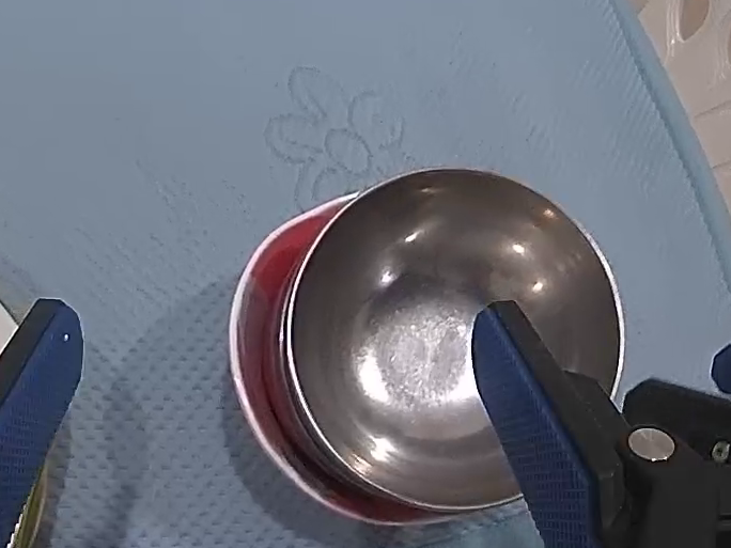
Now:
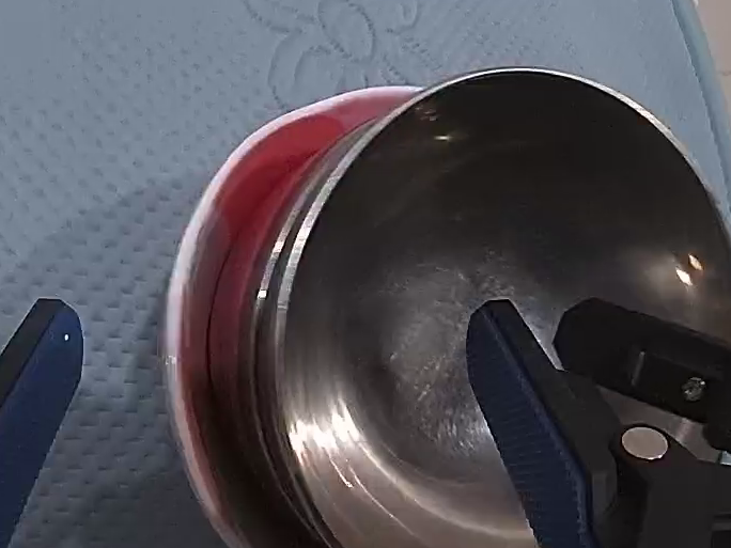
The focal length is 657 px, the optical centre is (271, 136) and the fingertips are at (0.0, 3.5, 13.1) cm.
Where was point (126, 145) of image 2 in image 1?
[200, 257]
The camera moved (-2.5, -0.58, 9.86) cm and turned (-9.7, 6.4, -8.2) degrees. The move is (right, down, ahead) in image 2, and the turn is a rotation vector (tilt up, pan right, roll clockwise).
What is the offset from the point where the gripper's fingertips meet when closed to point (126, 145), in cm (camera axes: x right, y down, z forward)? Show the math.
Match in image 1: (200, 257)
Lens distortion: too large to triangulate
Depth by eye ≈ 20.2 cm
Right of the camera = (x - centre x) · depth / focal length = (126 - 271) · 20.2 / 657 = -4.5 cm
Down from the camera = (y - centre y) · depth / focal length = (145 - 136) · 20.2 / 657 = 0.3 cm
Offset = (right, down, depth) - fingertips = (-4.5, 0.3, 20.2) - (0.0, 3.5, 13.1) = (-4.5, -3.2, 7.1) cm
Is that point where the fingertips would close? no
